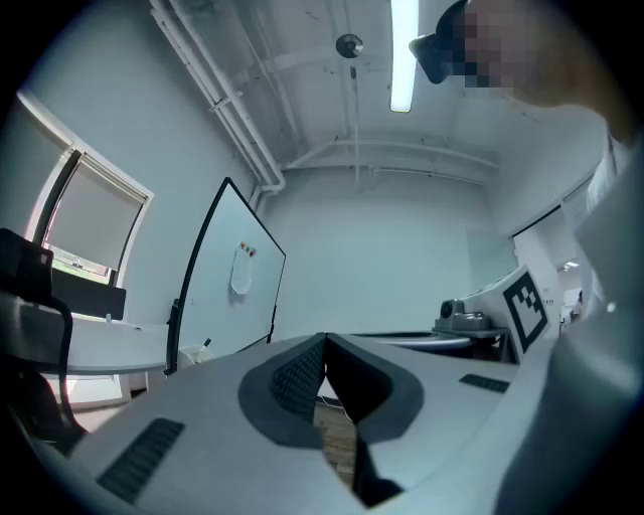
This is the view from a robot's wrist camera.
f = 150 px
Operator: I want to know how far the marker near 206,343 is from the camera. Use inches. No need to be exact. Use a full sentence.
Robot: In this image, the depth of the marker near 206,343 is roughly 20 inches.
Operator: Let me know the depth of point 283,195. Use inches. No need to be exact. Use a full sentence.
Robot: From where the picture was taken, point 283,195 is about 101 inches away.
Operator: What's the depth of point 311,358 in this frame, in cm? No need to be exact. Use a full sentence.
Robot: The camera is separated from point 311,358 by 9 centimeters.
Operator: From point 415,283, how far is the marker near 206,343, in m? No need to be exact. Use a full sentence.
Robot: In the real scene, point 415,283 and the marker near 206,343 are separated by 2.05 meters, point to point.
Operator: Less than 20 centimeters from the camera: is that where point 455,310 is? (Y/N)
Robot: Y
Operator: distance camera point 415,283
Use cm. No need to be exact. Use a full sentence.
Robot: The z-distance from the camera to point 415,283 is 172 centimeters.
